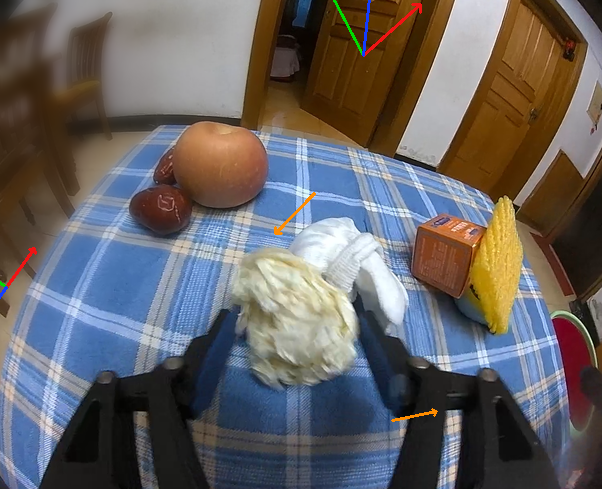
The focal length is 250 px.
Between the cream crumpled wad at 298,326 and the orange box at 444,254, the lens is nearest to the cream crumpled wad.
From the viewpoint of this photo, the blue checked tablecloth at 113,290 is 12.6 centimeters away.
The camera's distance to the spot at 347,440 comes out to 10.0 centimeters.
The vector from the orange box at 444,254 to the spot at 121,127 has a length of 194.4 centimeters.
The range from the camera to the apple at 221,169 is 15.6 centimeters.
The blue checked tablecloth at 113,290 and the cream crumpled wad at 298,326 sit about 12.5 centimeters from each other.
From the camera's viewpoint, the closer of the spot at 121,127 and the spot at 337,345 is the spot at 337,345.
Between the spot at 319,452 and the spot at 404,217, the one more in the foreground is the spot at 319,452.
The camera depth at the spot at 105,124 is 110.3 centimeters.
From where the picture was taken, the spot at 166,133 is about 26.7 centimeters away.
